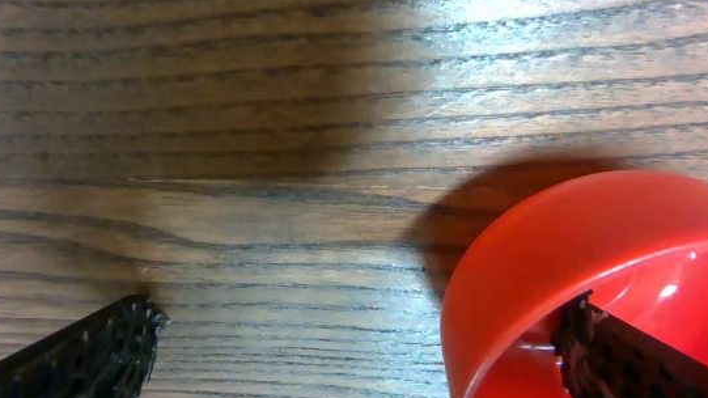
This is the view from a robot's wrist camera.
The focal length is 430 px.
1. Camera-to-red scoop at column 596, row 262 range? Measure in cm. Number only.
6.6
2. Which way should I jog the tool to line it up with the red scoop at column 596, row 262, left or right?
right
